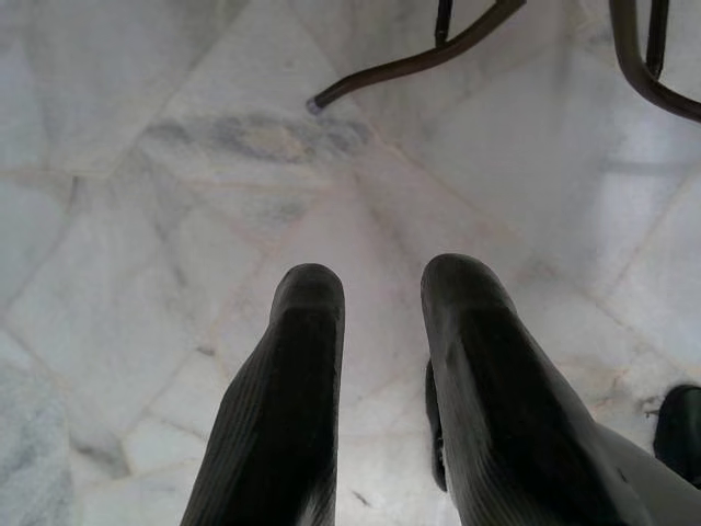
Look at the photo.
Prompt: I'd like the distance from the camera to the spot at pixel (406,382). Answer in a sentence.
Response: Measured from the camera, the spot at pixel (406,382) is 25.9 inches away.

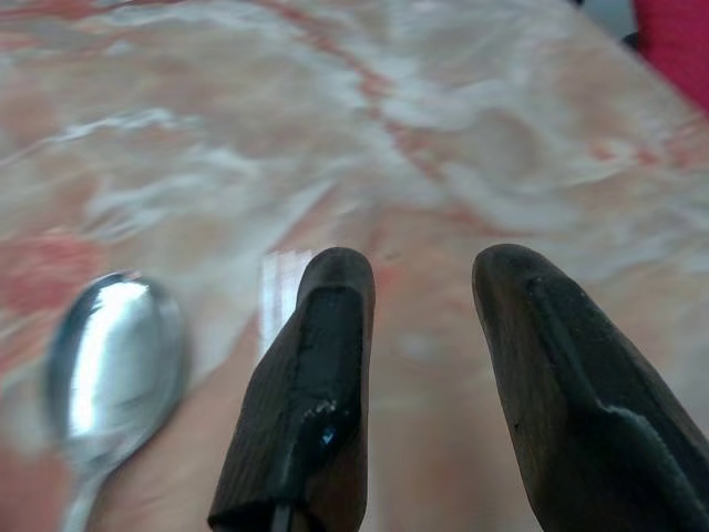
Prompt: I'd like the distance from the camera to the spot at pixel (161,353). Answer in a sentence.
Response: Measured from the camera, the spot at pixel (161,353) is 5.5 inches away.

